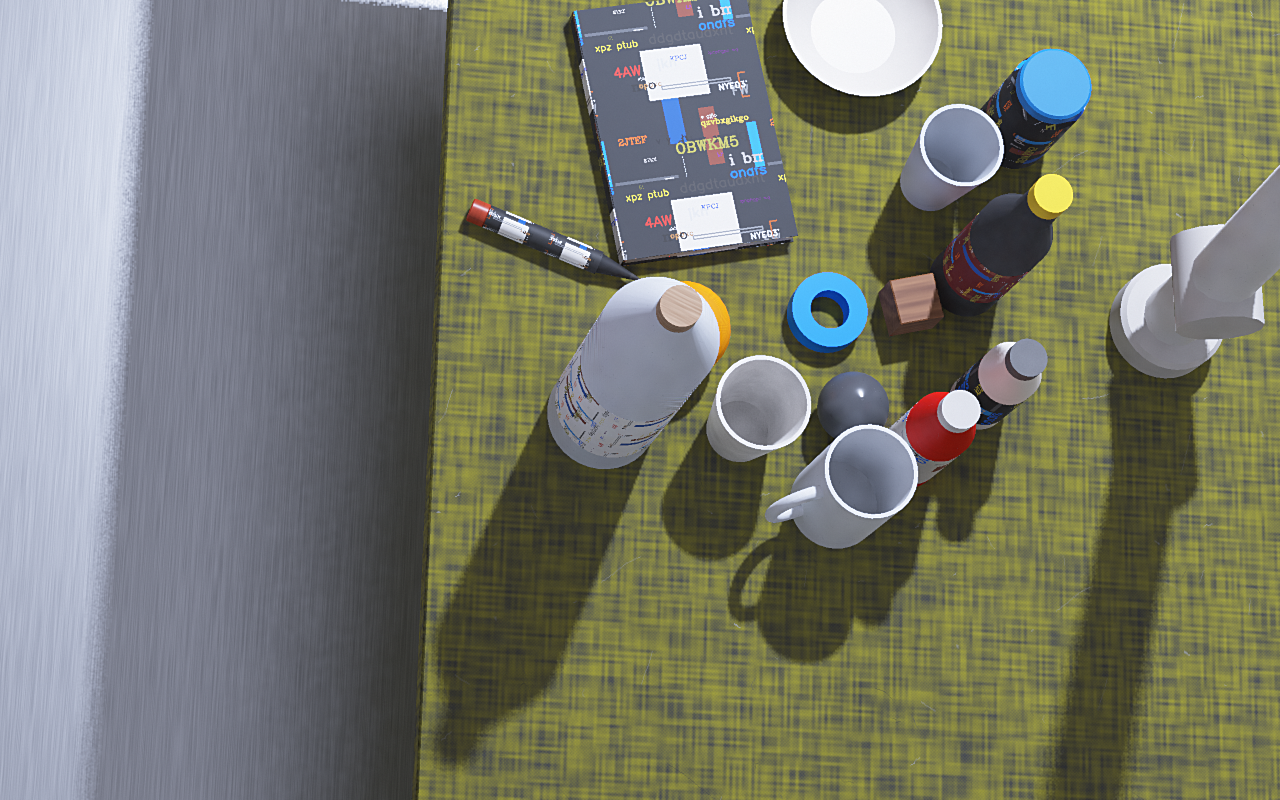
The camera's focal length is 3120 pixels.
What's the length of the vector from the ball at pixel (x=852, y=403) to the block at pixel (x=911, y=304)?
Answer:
Best guess: 11 centimeters.
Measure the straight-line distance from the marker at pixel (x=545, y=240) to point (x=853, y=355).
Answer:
~26 centimeters
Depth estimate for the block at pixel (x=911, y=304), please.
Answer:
Depth: 248 centimeters.
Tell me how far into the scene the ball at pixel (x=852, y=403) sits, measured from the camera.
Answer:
It's about 243 centimeters away.
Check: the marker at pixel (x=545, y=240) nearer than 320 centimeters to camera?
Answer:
Yes
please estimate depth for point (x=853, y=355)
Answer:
Estimated at 250 centimeters.
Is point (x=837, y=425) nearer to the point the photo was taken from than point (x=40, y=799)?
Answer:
Yes
